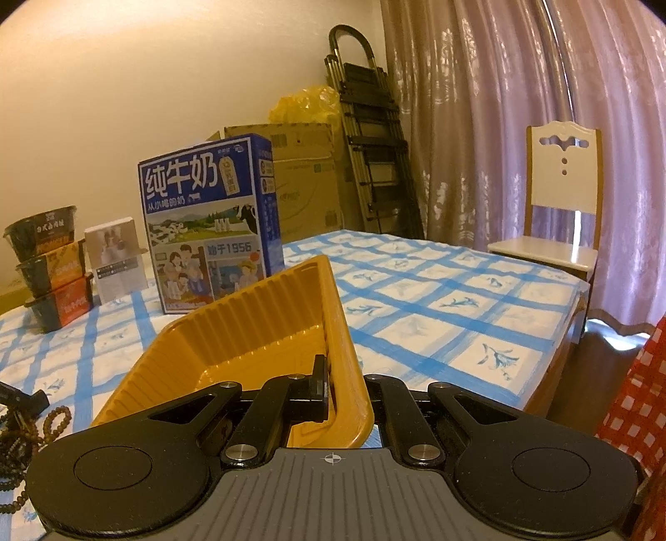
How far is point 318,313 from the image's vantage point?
12.44 inches

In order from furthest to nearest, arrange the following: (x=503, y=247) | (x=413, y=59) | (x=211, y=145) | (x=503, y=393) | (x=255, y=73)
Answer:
(x=413, y=59)
(x=255, y=73)
(x=503, y=247)
(x=211, y=145)
(x=503, y=393)

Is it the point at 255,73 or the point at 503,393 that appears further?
the point at 255,73

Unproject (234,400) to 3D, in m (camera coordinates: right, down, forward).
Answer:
(-0.027, 0.032, 0.080)

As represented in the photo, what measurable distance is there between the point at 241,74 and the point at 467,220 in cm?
140.1

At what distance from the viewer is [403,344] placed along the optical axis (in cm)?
35.8

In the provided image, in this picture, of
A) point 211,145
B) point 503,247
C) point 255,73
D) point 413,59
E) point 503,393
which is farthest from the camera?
point 413,59

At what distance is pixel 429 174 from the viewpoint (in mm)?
1683

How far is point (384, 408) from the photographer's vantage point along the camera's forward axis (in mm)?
78

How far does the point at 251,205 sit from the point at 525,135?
137.9 centimetres

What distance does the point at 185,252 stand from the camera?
47.1 cm

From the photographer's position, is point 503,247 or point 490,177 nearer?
point 503,247

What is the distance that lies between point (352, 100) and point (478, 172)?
0.766 m

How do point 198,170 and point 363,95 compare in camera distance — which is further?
point 363,95

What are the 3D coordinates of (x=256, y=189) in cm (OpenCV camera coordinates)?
(-11.0, -14.2, 42.8)

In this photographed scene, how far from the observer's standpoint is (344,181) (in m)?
1.504

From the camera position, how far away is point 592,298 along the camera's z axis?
3.529 feet

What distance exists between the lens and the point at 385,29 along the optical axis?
150.5 cm

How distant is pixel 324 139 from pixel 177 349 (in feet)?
2.973

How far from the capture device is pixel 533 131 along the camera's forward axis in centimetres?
104.6

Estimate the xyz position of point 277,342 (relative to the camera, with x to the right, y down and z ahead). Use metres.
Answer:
(-0.059, 0.059, 0.325)

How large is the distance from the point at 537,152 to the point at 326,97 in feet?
3.259

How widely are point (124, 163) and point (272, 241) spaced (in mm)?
1025
